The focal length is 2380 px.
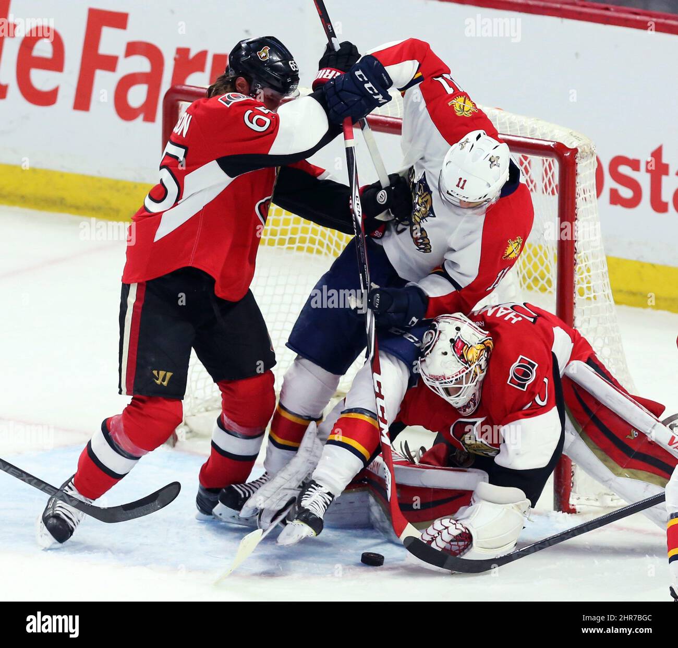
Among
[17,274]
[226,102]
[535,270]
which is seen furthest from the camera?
[17,274]

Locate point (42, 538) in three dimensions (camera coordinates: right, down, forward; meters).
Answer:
(-0.76, 0.55, 6.10)

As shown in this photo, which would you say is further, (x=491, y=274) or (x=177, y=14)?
(x=177, y=14)

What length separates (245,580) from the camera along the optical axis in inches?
230

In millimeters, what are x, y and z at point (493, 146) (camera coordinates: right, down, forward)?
(383, -439, 5906)

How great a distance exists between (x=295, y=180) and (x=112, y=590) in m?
1.40

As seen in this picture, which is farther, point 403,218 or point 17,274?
point 17,274

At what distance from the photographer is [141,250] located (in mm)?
6094

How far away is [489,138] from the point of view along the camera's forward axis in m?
5.96

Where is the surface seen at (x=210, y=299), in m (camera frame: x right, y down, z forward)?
(-0.33, -0.06, 6.16)

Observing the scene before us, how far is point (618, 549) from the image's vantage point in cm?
652

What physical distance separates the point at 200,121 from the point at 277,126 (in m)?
0.19

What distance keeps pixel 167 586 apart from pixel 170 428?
1.78 ft

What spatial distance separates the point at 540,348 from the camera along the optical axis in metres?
6.01

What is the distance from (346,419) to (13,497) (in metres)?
1.25

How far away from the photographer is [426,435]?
27.2 feet

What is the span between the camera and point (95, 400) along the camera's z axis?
27.4 feet

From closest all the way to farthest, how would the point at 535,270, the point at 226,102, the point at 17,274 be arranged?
the point at 226,102 < the point at 535,270 < the point at 17,274

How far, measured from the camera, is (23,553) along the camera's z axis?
6.01 meters

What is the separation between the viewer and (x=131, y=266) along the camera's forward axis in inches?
241

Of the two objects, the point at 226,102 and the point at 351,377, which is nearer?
the point at 226,102

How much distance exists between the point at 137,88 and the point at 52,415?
330cm
